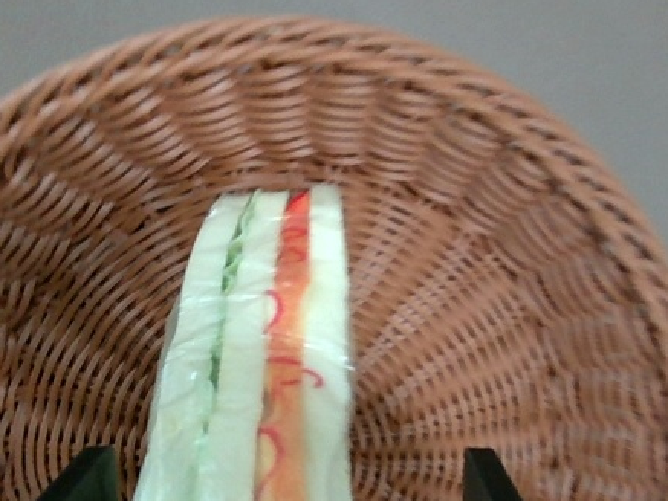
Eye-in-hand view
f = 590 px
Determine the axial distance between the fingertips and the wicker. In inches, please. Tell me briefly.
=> Looks like 3.0 inches.
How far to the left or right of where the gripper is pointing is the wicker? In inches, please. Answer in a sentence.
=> It comes to 3.3 inches to the right.
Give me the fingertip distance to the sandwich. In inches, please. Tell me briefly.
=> Something like 1.0 inches.
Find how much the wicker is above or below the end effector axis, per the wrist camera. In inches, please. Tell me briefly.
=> 1.5 inches up in the wrist view.
